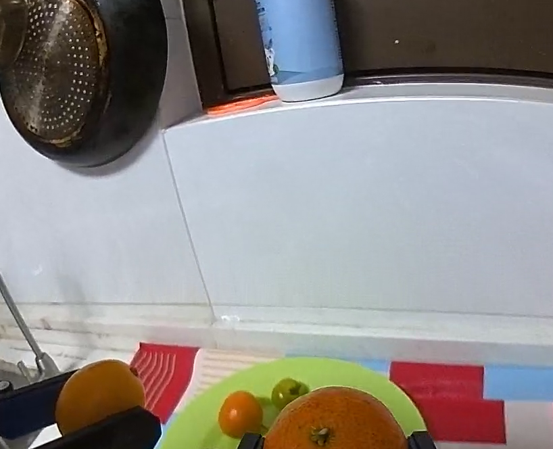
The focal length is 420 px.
Along the viewing direction, how far away is the point at x=22, y=260? Reply in plain English.

About 51.9 cm.

Which would the camera see as farther away: the point at x=230, y=325 or the point at x=87, y=309? Reply in plain English.

The point at x=87, y=309 lies farther out.

What depth does the camera see the point at x=218, y=196 at? Reply in plain English.

The point at x=218, y=196 sits about 36.7 cm away.

